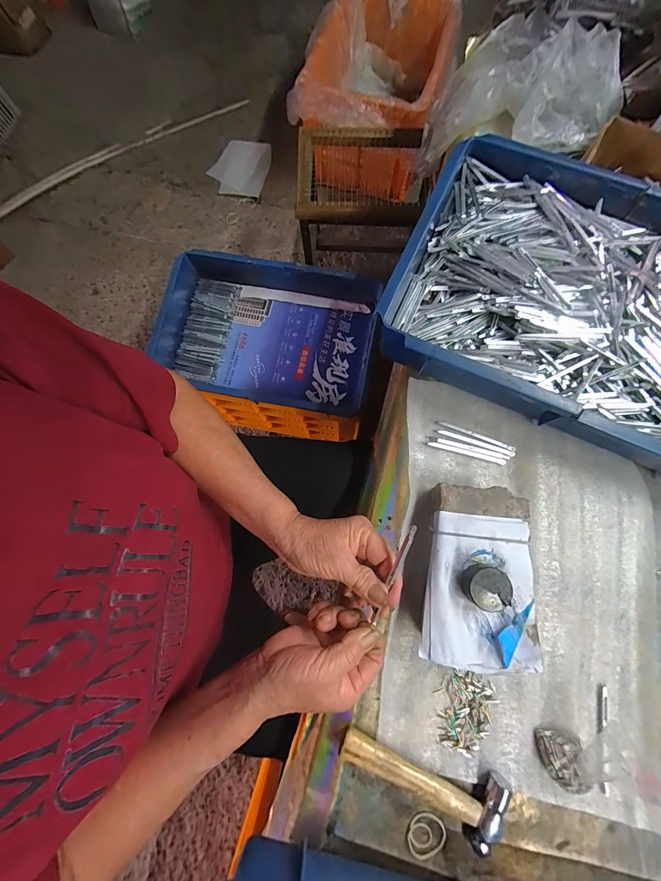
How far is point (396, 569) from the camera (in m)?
0.271
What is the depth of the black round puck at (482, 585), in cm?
30.7
